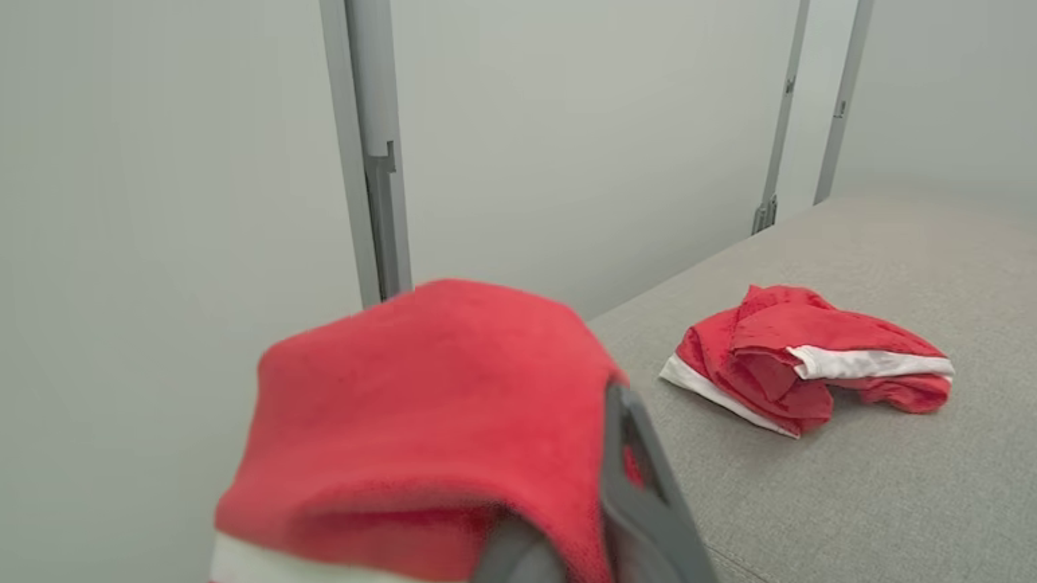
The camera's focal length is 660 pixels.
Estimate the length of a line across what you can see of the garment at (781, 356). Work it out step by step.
True size ≈ 19.2 cm
Edge pixels: (698, 322), (916, 411)
Apparent size = √((916 - 698)² + (411 - 322)²) = 235 px
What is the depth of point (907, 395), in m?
0.54
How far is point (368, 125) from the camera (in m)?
0.69
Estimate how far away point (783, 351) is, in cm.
45.2
